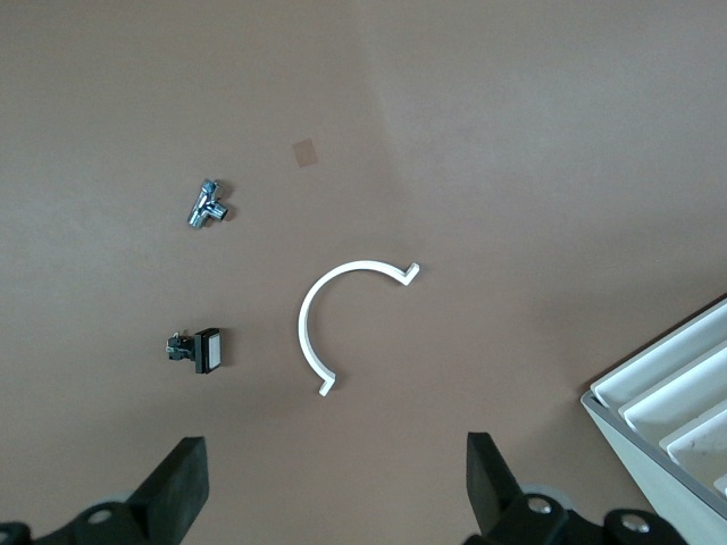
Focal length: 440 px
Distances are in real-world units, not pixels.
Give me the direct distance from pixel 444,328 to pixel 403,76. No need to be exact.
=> 31 cm
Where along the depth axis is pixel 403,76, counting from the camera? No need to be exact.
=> 52 cm
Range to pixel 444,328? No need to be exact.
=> 55 cm
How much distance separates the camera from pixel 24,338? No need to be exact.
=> 55 cm
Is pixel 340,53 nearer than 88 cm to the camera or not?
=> yep
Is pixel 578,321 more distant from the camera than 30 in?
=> nope
